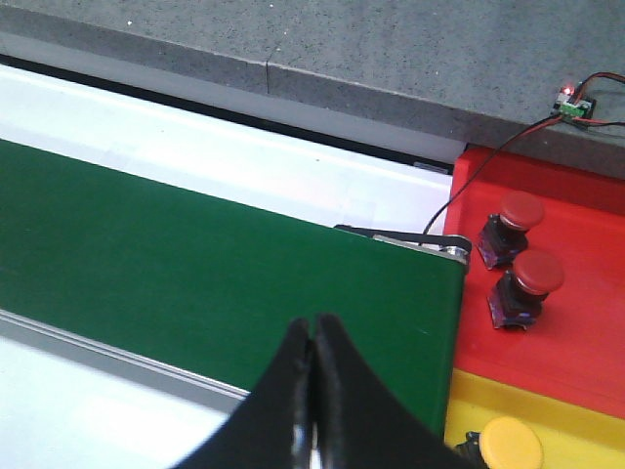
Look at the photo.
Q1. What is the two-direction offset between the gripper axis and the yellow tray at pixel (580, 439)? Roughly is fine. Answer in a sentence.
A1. Correction is 20 centimetres to the right and 21 centimetres down.

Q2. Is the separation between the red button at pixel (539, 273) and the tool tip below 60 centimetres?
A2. Yes.

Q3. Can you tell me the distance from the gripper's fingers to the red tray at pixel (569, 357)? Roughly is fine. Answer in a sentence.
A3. It measures 37 centimetres.

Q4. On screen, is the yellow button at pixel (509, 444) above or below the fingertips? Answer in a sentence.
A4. The yellow button at pixel (509, 444) appears below the fingertips in the picture.

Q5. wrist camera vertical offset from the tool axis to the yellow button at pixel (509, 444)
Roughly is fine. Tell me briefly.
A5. 16 centimetres down relative to the gripper axis.

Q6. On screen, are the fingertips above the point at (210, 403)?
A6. Yes.

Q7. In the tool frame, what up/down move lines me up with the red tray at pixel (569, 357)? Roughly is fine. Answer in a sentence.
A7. The gripper's vertical error to the red tray at pixel (569, 357), expressed in its own frame, is 18 centimetres down.

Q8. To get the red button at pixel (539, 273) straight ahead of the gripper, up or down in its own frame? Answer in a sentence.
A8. In the gripper's own frame, pointing straight at the red button at pixel (539, 273) requires the gripper to move down.

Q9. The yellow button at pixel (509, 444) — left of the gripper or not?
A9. No.

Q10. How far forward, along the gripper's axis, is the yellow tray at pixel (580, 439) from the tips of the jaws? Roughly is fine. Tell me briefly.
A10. Approx. 19 centimetres.

